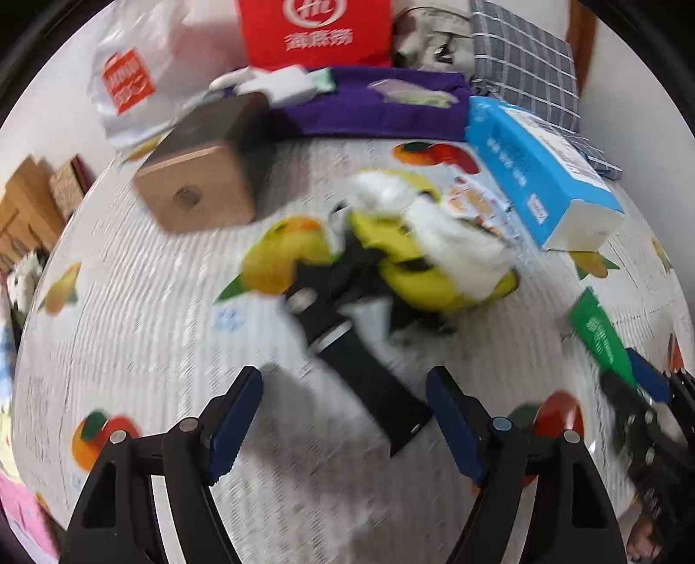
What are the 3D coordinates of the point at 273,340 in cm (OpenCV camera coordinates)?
(-3.5, 1.9, 12.9)

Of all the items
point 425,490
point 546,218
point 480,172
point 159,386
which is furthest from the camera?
point 480,172

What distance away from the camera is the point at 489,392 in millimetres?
113

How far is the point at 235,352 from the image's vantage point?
4.98 inches

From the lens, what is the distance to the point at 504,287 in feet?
0.356

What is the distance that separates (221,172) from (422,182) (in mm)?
124

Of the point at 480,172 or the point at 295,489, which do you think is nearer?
the point at 295,489

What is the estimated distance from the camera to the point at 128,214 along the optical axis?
0.194m

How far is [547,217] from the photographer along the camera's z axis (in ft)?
0.450

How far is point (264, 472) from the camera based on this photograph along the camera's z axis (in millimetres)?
99

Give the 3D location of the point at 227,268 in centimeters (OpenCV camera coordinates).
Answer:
(-7.1, -2.0, 15.3)

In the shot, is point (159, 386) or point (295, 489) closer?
point (295, 489)

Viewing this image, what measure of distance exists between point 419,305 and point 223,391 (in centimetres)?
10.1

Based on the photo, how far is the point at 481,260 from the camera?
0.102 metres

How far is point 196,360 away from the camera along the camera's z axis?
124mm

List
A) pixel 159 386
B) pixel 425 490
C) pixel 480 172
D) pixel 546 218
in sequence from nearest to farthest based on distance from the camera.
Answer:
pixel 425 490, pixel 159 386, pixel 546 218, pixel 480 172

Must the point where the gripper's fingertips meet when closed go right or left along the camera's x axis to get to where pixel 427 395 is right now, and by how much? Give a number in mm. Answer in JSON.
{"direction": "right", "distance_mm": 38}

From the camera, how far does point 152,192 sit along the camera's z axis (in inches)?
5.20

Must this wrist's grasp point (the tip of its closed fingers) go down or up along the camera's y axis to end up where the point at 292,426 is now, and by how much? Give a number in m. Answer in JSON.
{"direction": "down", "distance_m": 0.021}

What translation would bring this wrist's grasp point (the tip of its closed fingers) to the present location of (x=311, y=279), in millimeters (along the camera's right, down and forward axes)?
(-17, -47, 14)

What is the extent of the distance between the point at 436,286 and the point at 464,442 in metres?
0.061

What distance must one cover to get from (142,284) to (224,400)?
5.08 inches

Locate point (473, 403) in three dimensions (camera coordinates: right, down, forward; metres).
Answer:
(0.045, 0.036, 0.081)

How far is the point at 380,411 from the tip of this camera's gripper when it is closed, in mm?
29

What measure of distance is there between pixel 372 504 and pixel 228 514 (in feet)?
0.221

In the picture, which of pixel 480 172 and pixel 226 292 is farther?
pixel 480 172

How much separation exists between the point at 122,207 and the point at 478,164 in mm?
370
